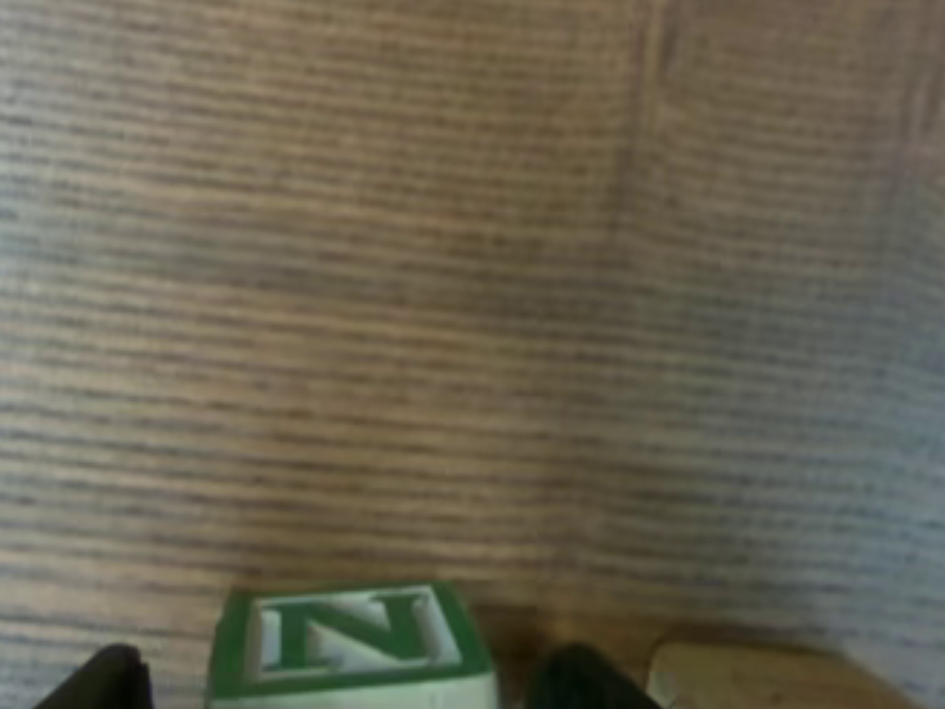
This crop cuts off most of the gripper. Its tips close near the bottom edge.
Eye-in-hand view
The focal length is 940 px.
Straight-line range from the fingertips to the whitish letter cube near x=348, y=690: 5 mm.
